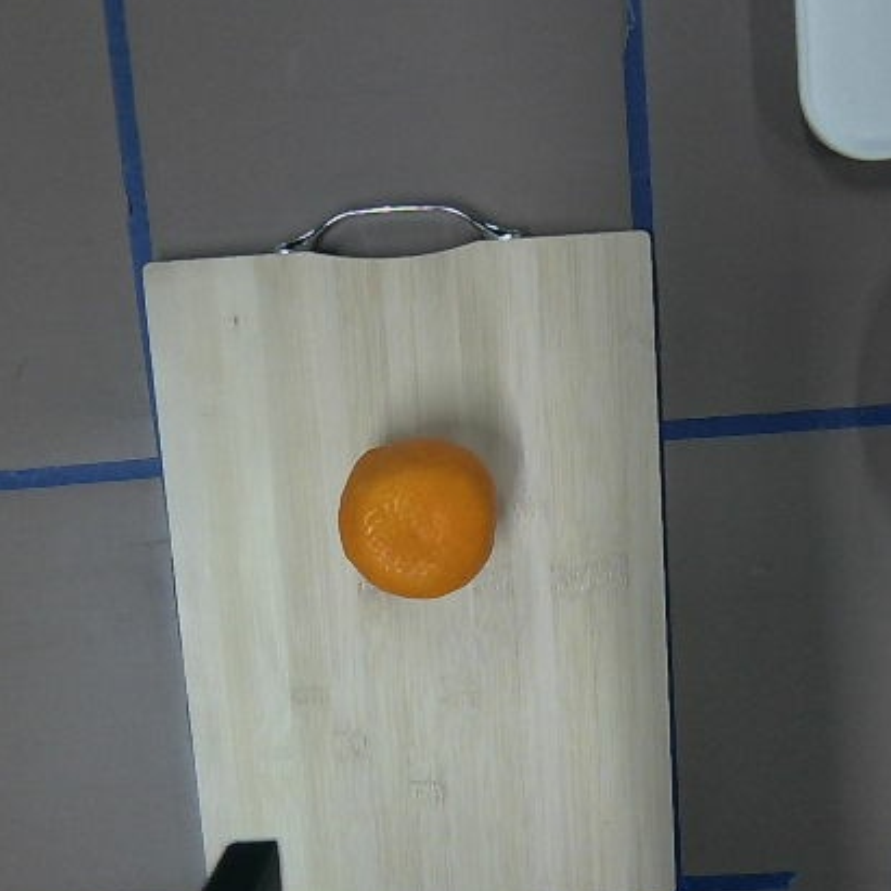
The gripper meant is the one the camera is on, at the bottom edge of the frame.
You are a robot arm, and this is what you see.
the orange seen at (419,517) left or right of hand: left
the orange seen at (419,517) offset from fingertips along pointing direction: 26.7 cm
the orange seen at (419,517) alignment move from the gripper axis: 4.8 cm left, then 2.5 cm up
